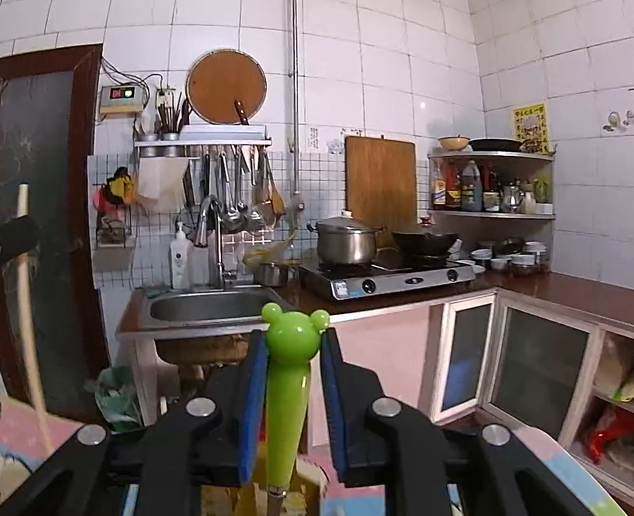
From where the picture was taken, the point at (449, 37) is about 192 cm away.
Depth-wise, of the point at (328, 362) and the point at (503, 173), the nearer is the point at (328, 362).
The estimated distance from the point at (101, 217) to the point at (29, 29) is 108 cm.
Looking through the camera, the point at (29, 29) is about 105 cm away.
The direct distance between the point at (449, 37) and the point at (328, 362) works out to 247 cm.
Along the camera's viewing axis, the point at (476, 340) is 150 cm out.
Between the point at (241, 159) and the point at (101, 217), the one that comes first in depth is the point at (101, 217).
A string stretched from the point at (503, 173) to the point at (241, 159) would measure 144 cm.
